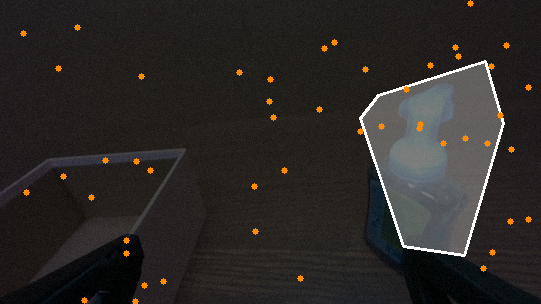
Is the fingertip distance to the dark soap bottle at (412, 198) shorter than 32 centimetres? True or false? True
